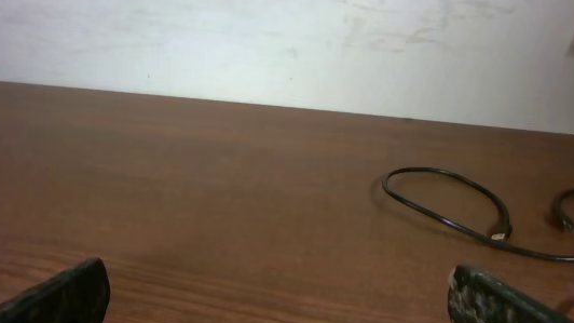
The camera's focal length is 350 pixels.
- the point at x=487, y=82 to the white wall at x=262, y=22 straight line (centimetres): 37.9
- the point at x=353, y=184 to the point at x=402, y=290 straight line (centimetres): 15.7
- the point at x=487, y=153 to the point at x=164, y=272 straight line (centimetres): 47.0
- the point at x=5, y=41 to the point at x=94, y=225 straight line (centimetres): 52.7
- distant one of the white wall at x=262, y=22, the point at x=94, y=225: white wall at x=262, y=22
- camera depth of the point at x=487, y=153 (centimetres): 52.1
